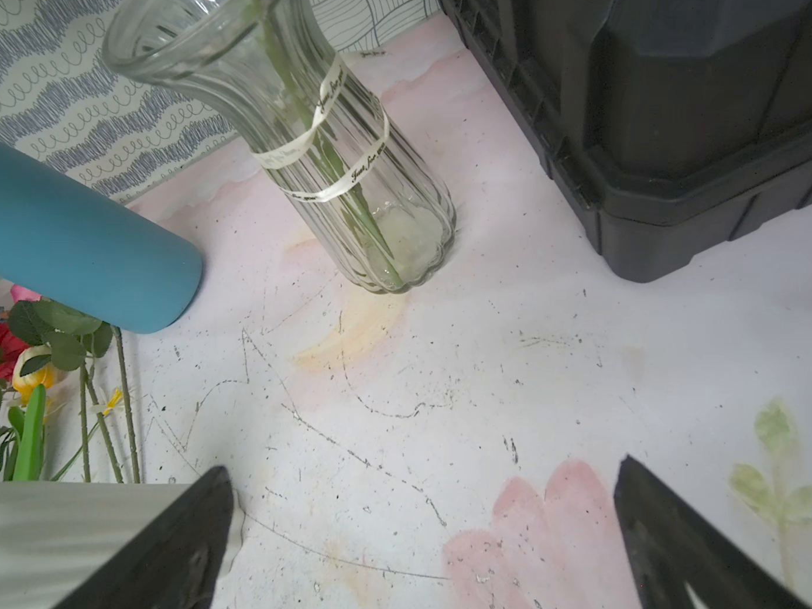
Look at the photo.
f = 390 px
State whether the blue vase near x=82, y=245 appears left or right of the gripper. Left.
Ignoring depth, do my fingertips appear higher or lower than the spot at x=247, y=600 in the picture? Higher.
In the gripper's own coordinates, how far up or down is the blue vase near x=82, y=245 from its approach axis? Down by 4.2 cm.
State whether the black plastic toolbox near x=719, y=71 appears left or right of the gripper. Right.
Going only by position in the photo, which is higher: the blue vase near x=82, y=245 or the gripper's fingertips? The blue vase near x=82, y=245.
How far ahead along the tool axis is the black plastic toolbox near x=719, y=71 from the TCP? 6.8 cm.
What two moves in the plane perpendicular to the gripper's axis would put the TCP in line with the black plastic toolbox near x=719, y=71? Right by 8.9 cm, then up by 8.2 cm.
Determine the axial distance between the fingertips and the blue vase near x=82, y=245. 22.1 cm.
